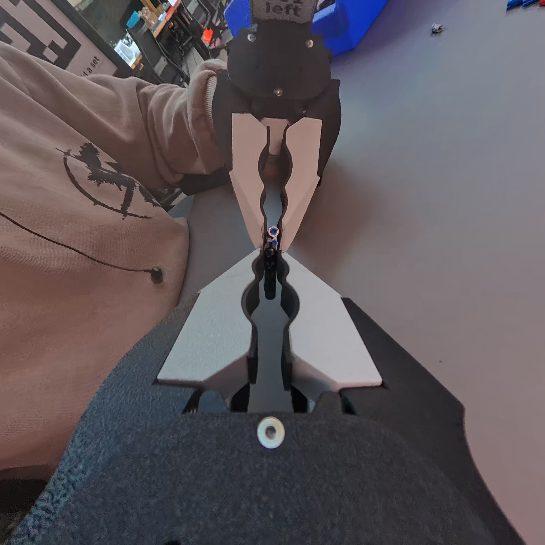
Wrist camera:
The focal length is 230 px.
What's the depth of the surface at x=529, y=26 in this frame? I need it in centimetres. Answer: The surface at x=529, y=26 sits about 16.5 cm away.
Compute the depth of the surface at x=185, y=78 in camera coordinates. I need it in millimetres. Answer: Roughly 2919 mm from the viewpoint.
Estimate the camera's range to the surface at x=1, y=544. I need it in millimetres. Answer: It's about 317 mm away.
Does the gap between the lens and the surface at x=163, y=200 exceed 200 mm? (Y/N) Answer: Y
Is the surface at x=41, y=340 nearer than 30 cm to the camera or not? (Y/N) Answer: Y
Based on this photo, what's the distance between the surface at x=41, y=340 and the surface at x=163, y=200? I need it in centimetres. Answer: Looks like 30.7 cm.
